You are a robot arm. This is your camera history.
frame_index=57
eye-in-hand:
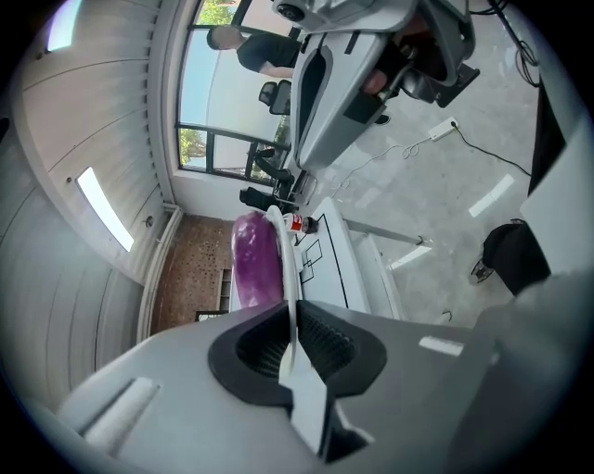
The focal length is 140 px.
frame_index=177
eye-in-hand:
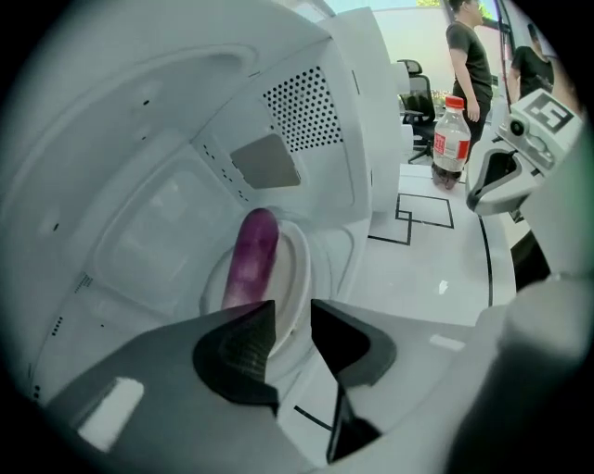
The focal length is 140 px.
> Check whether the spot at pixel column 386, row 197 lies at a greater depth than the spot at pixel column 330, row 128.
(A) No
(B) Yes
(B)
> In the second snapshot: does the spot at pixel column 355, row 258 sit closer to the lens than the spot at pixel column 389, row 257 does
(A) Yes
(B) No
(A)
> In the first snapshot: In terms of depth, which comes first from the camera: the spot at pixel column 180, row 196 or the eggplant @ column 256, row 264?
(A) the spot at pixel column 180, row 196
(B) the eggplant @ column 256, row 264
(B)
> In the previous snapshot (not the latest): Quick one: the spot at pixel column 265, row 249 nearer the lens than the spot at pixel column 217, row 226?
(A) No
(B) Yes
(B)
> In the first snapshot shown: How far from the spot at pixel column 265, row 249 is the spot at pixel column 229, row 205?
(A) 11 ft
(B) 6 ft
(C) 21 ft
(A)
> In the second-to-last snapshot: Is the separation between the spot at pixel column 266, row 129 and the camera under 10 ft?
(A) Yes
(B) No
(A)
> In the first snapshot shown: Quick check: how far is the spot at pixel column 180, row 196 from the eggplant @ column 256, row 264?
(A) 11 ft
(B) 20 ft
(A)
